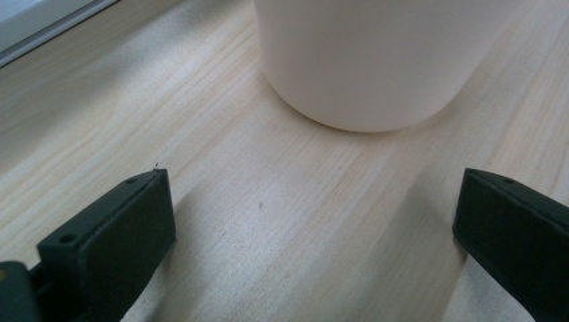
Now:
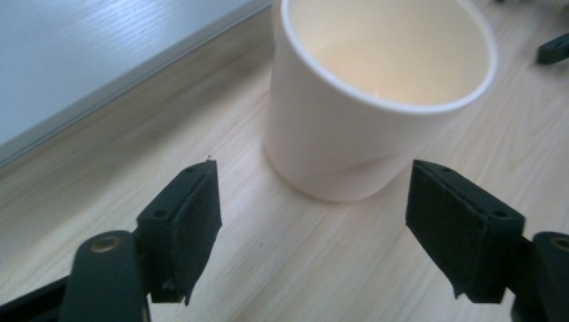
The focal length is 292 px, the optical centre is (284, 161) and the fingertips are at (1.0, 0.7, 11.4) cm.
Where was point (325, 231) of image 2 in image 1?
[361, 178]
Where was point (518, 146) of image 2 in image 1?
out of view
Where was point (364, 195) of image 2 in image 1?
[419, 118]
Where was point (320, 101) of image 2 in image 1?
out of view
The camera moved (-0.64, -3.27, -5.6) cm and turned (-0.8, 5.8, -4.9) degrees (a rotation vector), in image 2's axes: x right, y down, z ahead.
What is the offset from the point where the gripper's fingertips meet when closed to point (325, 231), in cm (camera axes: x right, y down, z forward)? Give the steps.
Same point in image 1: (361, 178)
Lens distortion: small
Without the rotation = (361, 178) rotated by (0.8, -5.8, 4.9) degrees = (329, 179)
Shift in y = 179 - 231 = -52 px
Pixels from centre = 179 - 161 = 18 px
Depth = (focal length * move down - pixels from centre * move ahead) / shift = (292 * (-3.27) - 18 * (-5.6)) / (-52) = (-954.84 - (-100.8)) / (-52) = -854.04 / (-52) = 16.4 cm
Right of the camera = (x - centre x) * depth / focal length = (325 - 284) * 16.4 / 292 = 2.3 cm
Down from the camera = (y - centre y) * depth / focal length = (231 - 161) * 16.4 / 292 = 3.9 cm
Offset = (right, down, depth) - fingertips = (2.3, 3.9, 16.4) - (1.0, 0.7, 11.4) = (1.3, 3.2, 5.0) cm
If I closed now, would that point be between the fingertips? no
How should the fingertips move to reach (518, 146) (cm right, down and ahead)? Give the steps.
Same point in image 1: out of view, so can't triangulate
Depth ≈ 20.9 cm
Right of the camera ≈ 16.9 cm
Down from the camera ≈ -1.0 cm
Offset = (right, down, depth) - fingertips = (16.9, -1.0, 20.9) - (1.0, 0.7, 11.4) = (15.9, -1.7, 9.5) cm
If I closed now, would that point be between the fingertips? no
